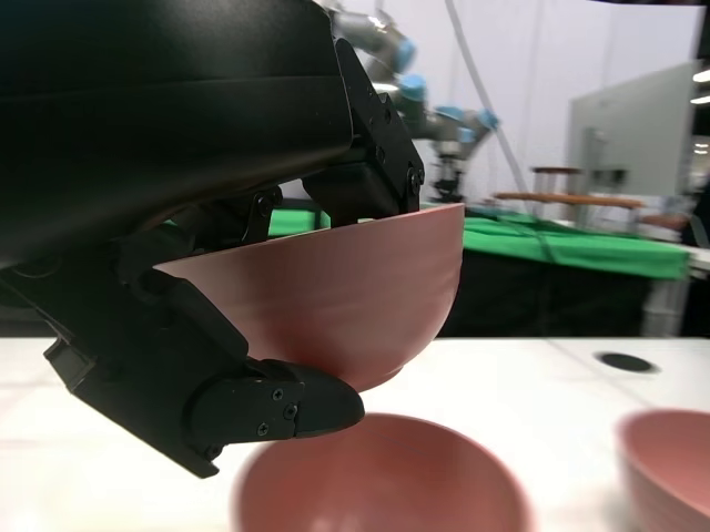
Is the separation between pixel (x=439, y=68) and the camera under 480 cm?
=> yes
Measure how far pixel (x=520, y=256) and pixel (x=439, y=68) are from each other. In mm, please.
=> approx. 1563 mm
